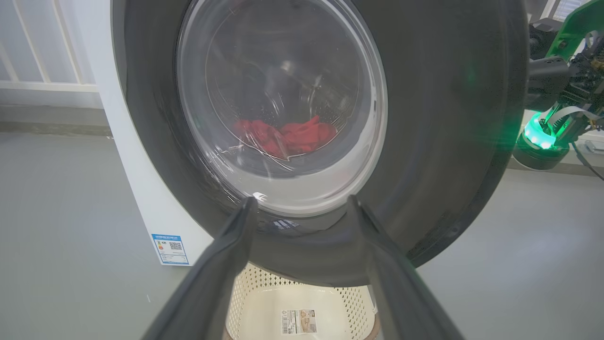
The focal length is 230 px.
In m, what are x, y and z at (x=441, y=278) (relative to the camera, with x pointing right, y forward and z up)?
(0.414, 0.675, -0.288)

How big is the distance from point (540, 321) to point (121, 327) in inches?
41.40

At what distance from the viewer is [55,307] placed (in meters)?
0.432

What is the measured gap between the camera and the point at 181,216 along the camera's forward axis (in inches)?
18.73

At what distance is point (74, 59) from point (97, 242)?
0.876 meters

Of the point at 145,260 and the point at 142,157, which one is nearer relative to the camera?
the point at 142,157

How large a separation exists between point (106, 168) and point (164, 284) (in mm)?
559

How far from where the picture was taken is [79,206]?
646 mm

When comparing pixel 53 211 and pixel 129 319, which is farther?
pixel 53 211

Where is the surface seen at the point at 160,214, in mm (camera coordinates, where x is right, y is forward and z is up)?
(-296, 471, -68)

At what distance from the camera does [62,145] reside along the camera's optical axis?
0.862 m

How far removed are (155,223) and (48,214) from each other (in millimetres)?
419

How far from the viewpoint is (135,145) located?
0.388 m

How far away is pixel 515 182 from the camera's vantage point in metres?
1.231

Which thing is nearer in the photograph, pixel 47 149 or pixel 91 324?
pixel 91 324

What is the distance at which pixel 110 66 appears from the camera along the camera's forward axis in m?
0.320

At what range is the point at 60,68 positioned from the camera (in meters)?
0.920
